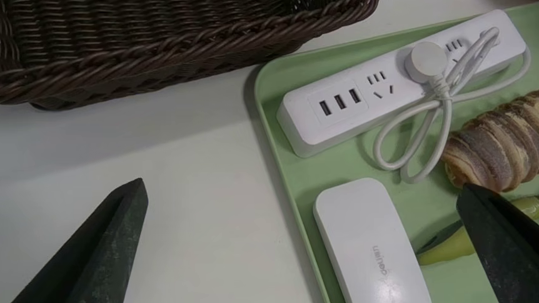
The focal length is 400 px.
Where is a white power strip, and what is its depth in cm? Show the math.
Position in the image: (337, 107)
Opposite edges: (389, 53), (411, 103)
Apparent size = sqrt((411 - 389)^2 + (103 - 53)^2) = 55 px
Physical size ≈ 4.8 cm
Distance = focal length * physical size / apparent size = 400 * 4.8 / 55 = 34.9 cm
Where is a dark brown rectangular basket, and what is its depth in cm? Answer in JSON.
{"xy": [62, 44], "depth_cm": 32.4}
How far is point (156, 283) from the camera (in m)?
0.307
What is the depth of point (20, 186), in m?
0.309
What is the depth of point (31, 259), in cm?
29.9
